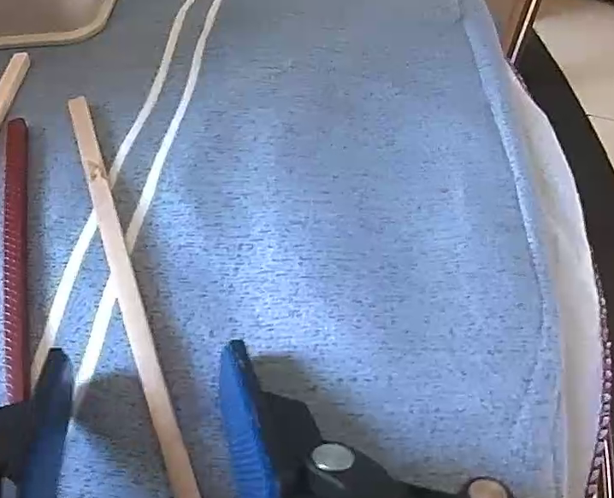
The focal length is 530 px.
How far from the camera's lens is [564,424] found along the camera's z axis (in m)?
0.123

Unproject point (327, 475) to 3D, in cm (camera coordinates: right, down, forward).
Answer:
(0.5, 3.5, 7.8)

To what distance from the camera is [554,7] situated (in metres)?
1.221

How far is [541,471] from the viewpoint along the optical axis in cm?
11.4

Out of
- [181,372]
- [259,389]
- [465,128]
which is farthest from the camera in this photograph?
[465,128]

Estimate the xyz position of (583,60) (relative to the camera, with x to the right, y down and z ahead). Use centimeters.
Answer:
(69.9, -42.3, 109.0)

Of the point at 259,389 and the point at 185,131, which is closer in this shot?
the point at 259,389

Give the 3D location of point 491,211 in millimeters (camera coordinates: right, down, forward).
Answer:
(58, -11, 158)

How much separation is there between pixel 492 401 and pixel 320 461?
2.49 inches

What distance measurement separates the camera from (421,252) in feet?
0.488

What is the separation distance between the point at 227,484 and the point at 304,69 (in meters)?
0.141

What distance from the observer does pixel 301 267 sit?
144 millimetres

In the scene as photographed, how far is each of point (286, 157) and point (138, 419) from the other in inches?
3.58

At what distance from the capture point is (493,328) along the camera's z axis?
0.445 ft

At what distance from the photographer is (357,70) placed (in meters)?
0.187

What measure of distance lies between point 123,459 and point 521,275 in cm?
11.7

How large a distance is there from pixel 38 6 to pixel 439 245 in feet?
0.599

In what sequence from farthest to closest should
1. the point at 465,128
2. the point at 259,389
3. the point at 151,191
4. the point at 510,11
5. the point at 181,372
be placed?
the point at 510,11
the point at 465,128
the point at 151,191
the point at 181,372
the point at 259,389

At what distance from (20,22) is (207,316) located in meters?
0.160

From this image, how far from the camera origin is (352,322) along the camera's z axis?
0.136 metres

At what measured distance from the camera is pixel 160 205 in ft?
0.501

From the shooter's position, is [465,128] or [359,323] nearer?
[359,323]

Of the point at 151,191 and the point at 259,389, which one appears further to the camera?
the point at 151,191
